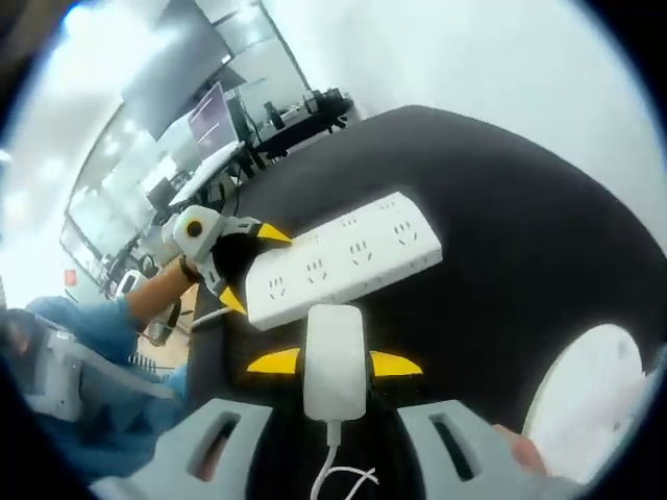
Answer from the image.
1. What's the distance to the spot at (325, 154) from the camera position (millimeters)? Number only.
513
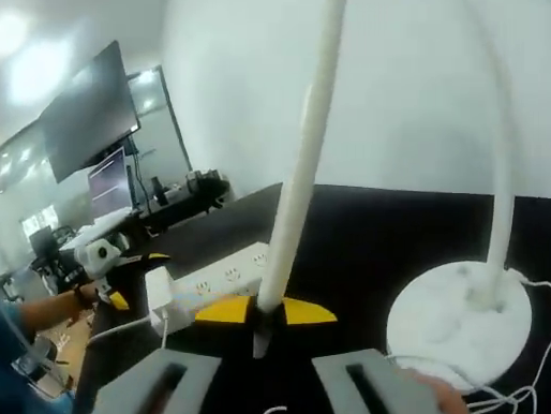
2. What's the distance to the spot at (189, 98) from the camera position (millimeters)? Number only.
1647
